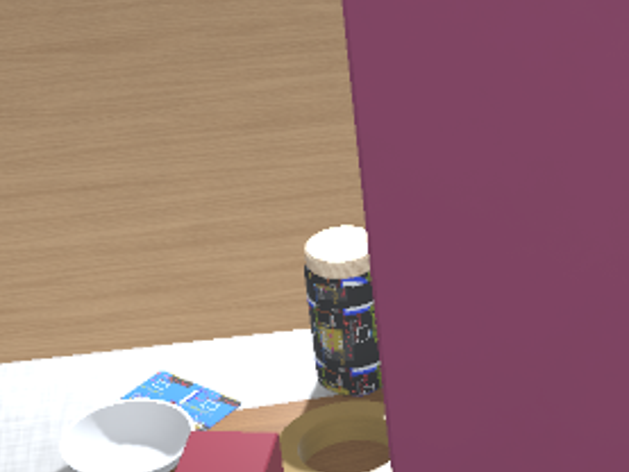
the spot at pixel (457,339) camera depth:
1.20 meters
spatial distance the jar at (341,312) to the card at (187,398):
0.15 meters
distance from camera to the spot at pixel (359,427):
1.70 meters
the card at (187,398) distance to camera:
1.78 meters
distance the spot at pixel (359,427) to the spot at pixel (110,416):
0.19 meters
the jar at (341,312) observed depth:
1.71 meters
